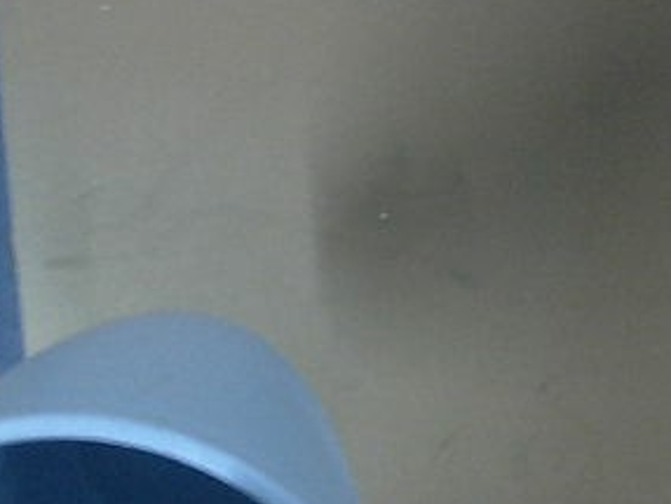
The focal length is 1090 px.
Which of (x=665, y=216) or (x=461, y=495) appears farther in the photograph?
(x=461, y=495)

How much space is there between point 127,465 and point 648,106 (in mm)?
156

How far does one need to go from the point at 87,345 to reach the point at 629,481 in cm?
17.1

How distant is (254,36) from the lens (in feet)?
0.931

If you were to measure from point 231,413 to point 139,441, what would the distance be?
0.022m

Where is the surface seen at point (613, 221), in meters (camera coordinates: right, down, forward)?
(0.072, -0.008, 0.286)

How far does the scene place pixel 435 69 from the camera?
281 millimetres

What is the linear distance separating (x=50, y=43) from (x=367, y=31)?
0.085 m

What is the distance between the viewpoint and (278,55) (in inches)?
11.19

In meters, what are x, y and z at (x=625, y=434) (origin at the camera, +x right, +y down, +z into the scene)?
(0.078, 0.049, 0.298)

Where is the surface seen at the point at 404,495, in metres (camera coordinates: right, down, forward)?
(0.019, 0.068, 0.307)

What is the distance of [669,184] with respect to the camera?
283 millimetres

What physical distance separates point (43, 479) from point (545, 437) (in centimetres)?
13.7

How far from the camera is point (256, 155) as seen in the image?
29.0 centimetres

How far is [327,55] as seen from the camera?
283 mm

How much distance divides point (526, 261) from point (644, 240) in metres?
0.030

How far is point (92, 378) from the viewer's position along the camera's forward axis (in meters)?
0.161

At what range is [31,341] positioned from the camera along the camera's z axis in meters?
0.307

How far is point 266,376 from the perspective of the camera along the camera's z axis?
0.205 metres
